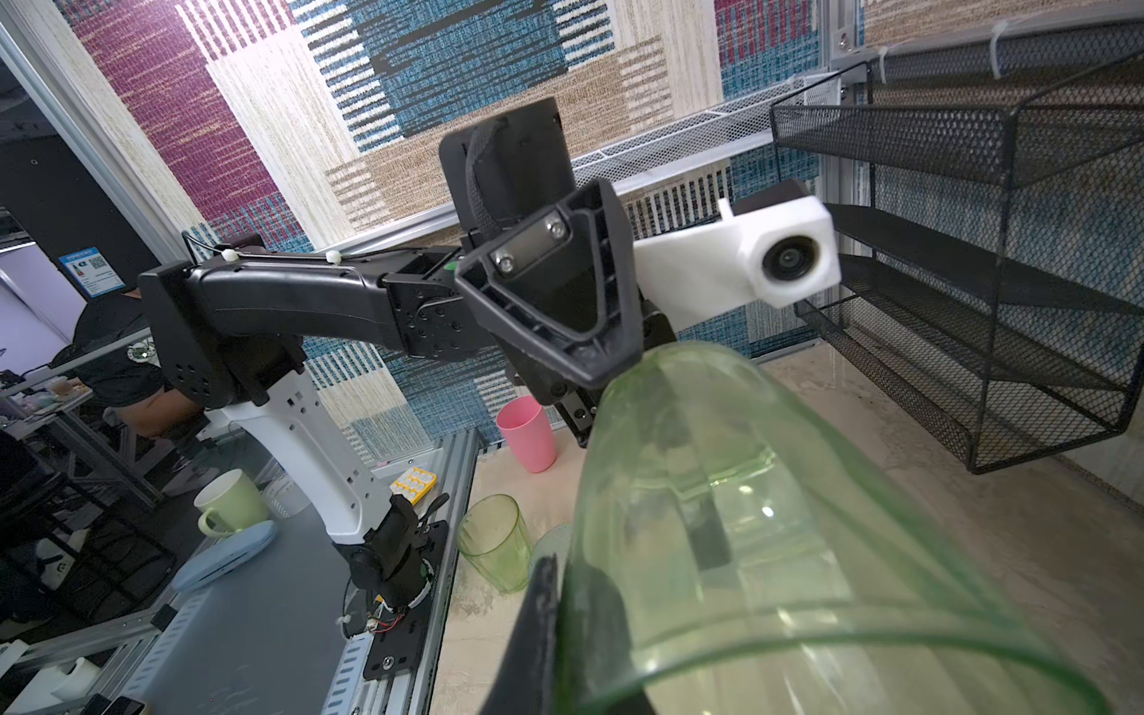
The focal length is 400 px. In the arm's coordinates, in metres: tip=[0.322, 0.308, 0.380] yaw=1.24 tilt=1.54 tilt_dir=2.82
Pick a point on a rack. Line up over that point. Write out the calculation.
Rack: at (1015, 177)
Going straight down, the gripper lands: below the picture
Offset right in the picture ≈ 0.287 m
Offset up in the picture ≈ 0.215 m
Picture right, in the arm's axes = (cos(yaw), sin(yaw)) = (cos(1.24), sin(1.24)) = (0.325, 0.946)
Picture up, in the arm's axes = (-sin(yaw), cos(yaw)) = (-0.946, 0.325)
Move = offset right * picture right + offset up * picture up = 0.287 * (0.325, 0.946) + 0.215 * (-0.946, 0.325) = (-0.110, 0.341) m
Target = tip + move = (0.322, 0.308) + (-0.110, 0.341) = (0.212, 0.649) m
Distance to move = sqrt((-0.110)^2 + 0.341^2) = 0.358 m
Lined up already (within 0.02 m)? 0.358 >= 0.02, so no
